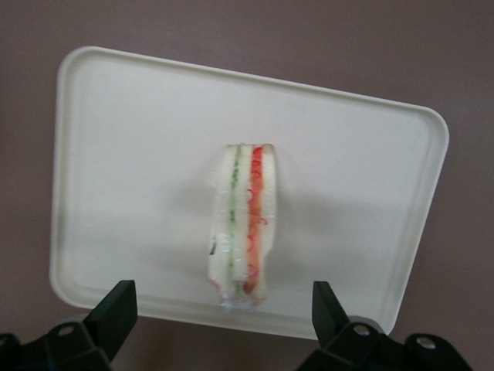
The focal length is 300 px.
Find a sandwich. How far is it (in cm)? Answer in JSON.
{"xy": [243, 224], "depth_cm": 25.3}
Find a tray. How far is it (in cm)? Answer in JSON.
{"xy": [124, 139], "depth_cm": 29.8}
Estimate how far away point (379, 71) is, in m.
0.29
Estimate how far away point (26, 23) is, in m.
0.28
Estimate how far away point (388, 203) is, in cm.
31.4
